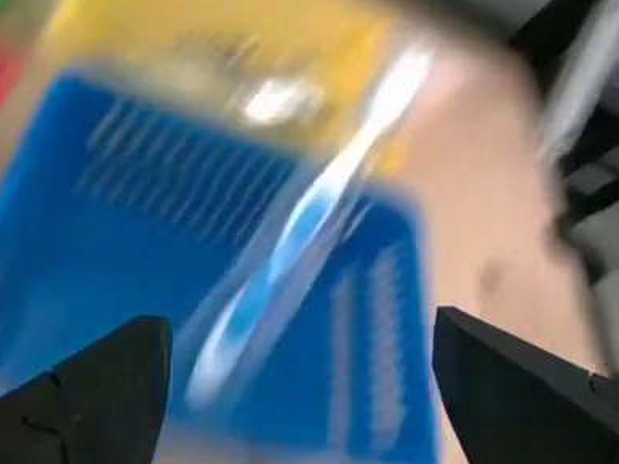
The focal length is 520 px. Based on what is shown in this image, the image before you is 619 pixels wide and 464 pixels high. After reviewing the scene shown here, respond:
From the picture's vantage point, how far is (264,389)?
20.9 cm

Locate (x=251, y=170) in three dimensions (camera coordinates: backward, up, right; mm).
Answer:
(-206, 25, -23)

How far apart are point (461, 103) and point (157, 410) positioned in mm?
403

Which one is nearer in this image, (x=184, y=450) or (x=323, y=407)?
(x=184, y=450)

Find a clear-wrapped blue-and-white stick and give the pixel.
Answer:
(296,245)

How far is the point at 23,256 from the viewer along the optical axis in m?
0.185

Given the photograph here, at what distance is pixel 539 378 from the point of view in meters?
0.077

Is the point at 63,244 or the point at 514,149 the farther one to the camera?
the point at 514,149

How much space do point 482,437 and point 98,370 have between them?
0.064 m

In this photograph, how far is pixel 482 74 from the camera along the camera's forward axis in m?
0.487

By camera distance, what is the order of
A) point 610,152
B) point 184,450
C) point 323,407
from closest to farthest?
point 184,450
point 323,407
point 610,152

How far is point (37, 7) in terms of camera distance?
0.832ft

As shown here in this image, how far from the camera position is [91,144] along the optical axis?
0.629 feet

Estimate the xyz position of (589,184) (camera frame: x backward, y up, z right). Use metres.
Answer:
(-0.583, 0.050, 0.295)

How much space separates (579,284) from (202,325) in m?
0.280

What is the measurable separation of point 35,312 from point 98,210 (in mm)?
52

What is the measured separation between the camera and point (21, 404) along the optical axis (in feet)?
0.203

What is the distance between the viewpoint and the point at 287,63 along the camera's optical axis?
0.293m
